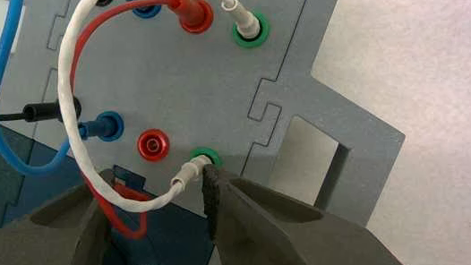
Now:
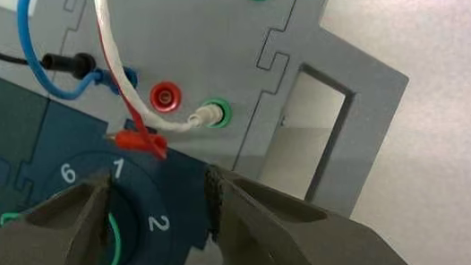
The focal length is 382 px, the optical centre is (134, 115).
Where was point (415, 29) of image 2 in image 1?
[411, 60]
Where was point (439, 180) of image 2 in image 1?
[434, 215]
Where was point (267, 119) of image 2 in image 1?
[258, 172]
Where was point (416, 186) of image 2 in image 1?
[411, 221]
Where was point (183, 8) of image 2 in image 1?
[170, 52]
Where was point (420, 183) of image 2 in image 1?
[415, 217]
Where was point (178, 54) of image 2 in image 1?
[166, 100]
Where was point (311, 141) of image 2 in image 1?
[304, 173]
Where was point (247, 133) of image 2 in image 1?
hidden
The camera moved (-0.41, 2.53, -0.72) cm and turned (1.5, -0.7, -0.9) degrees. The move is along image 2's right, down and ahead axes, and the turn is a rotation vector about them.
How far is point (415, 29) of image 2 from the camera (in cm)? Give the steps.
In image 1: (411, 60)
Lens distortion: small
With the camera's turn undone = (411, 60) rotated by (-1.5, 0.7, 0.9) degrees = (418, 74)
Shift in y = 74 - 29 = 45 px
Pixels from centre = 74 - 115 = -41 px
Depth = (focal length * move down - pixels from centre * move ahead) / shift = (382 * 2.53 - (-41) * (-0.72)) / 45 = (966.46 - 29.52) / 45 = 936.94 / 45 = 20.8 cm
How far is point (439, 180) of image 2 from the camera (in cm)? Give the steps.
In image 1: (434, 215)
Lens distortion: small
With the camera's turn undone = (434, 215) rotated by (-1.5, 0.7, 0.9) degrees = (442, 232)
Shift in y = 232 - 180 = 52 px
Pixels from centre = 232 - 115 = 117 px
Depth = (focal length * move down - pixels from centre * move ahead) / shift = (382 * 2.53 - 117 * (-0.72)) / 52 = (966.46 - (-84.24)) / 52 = 1050.7 / 52 = 20.2 cm
